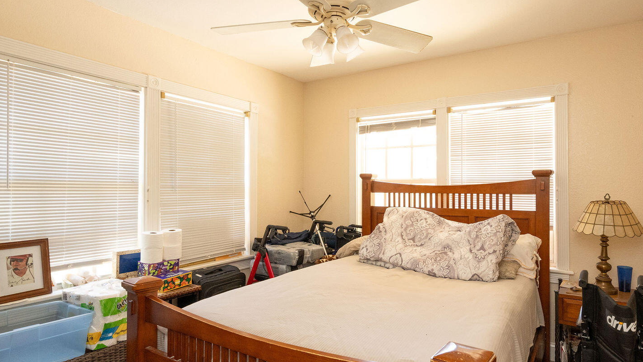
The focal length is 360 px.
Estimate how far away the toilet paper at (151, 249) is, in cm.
231.7
